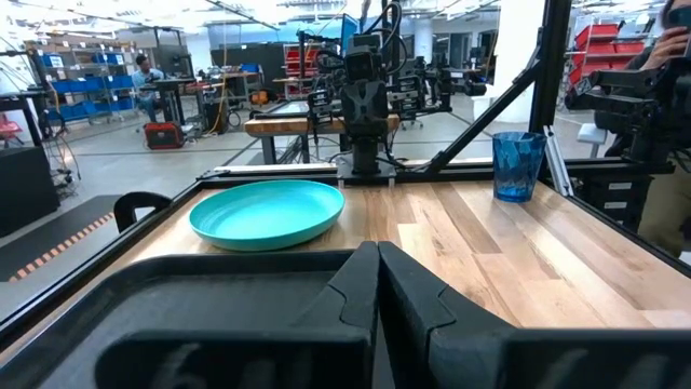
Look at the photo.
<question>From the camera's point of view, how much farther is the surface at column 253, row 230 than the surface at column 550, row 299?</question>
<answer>about 0.191 m</answer>
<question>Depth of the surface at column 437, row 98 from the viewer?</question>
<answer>about 1.876 m</answer>
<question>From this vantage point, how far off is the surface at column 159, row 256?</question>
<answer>about 0.460 m</answer>
